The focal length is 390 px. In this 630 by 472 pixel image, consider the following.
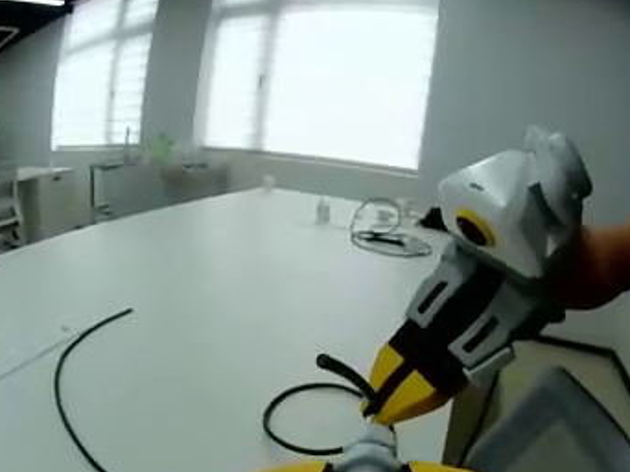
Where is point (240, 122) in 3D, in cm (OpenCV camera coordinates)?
(-61.0, -91.6, 301.8)

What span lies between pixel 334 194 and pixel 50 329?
2270mm

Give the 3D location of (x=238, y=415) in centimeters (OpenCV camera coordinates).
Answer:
(-9.7, 21.2, 42.8)

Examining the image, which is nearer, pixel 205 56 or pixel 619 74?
pixel 619 74

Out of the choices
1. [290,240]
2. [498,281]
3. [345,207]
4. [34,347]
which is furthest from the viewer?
[345,207]

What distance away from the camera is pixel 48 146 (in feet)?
13.927

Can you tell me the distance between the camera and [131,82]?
344.3 centimetres

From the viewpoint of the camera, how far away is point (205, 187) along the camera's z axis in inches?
118.05

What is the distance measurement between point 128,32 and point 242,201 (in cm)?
306.1

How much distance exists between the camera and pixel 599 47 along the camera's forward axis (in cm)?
172.9

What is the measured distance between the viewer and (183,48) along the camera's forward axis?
10.110 ft

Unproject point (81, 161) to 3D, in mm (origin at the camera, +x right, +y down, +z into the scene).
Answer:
(-2732, -945, 3928)

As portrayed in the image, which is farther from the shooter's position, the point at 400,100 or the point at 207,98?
the point at 207,98

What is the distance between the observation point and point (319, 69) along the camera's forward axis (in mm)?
2660

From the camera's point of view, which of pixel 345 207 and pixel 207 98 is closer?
pixel 345 207

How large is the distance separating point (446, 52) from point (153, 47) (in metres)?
2.667

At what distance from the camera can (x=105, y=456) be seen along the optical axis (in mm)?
328

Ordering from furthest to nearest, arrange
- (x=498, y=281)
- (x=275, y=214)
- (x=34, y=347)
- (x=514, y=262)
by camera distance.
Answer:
(x=275, y=214), (x=34, y=347), (x=498, y=281), (x=514, y=262)

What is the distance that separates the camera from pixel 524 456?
0.272 m

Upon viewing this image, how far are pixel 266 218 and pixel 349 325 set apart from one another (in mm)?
897

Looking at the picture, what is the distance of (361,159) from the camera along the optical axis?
104.68 inches

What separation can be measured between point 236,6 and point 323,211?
2.348m

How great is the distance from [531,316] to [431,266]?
0.915 metres
